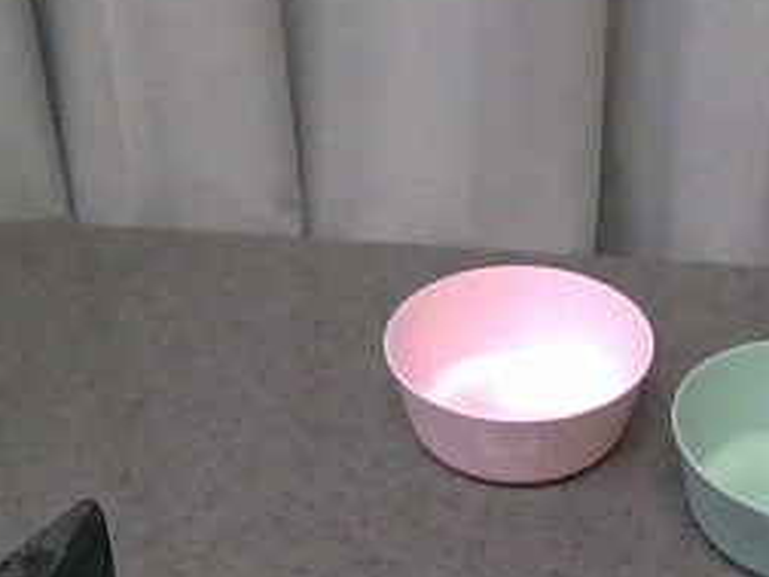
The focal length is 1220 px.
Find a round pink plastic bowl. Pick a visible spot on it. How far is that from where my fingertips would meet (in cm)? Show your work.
Where the fingertips would meet: at (582, 535), depth: about 10.0 cm
Round pink plastic bowl: at (517, 361), depth: about 59.3 cm
Forward = object depth - fingertip depth = 59.3 - 10.0 = 49.3 cm
Right of the fingertips: about 0.7 cm
Down from the fingertips: about 2.6 cm
Straight-line distance = sqrt(forward^2 + right^2 + down^2) = sqrt(49.3^2 + 0.7^2 + 2.6^2) = 49.4 cm
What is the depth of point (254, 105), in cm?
67.2
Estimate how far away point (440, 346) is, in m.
0.577
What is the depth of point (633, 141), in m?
0.685
